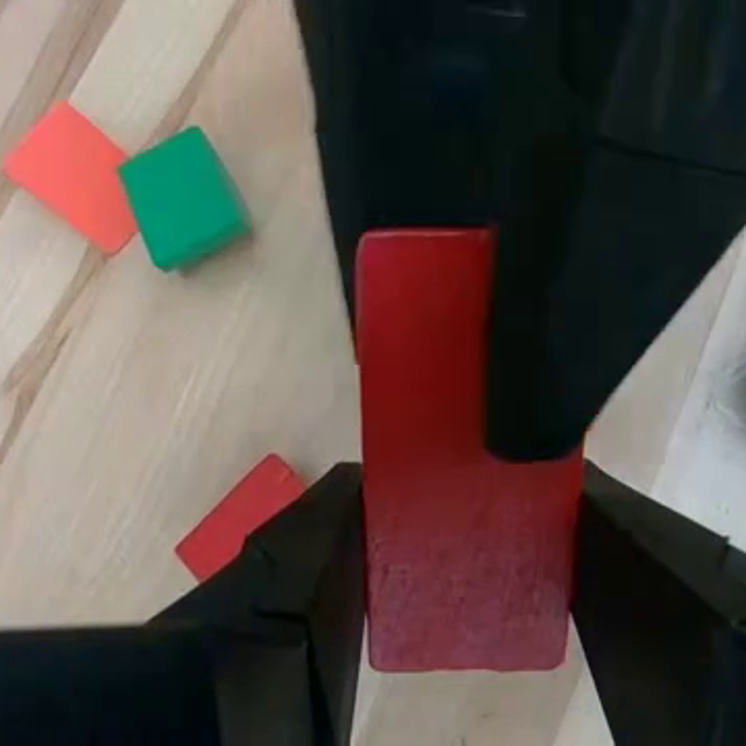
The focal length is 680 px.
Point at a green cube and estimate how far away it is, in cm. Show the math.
Pixel: (181, 189)
Endpoints: (137, 222), (226, 177)
Apparent size = √((226 − 137)² + (222 − 177)²) = 100 px
Physical size ≈ 3.0 cm
Depth = focal length × physical size ÷ apparent size = 680 × 3.0 ÷ 100 = 20.4 cm
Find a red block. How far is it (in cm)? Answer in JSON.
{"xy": [467, 514], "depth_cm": 9.2}
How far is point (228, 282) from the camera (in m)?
0.218
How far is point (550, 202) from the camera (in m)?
0.061
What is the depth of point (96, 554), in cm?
20.4
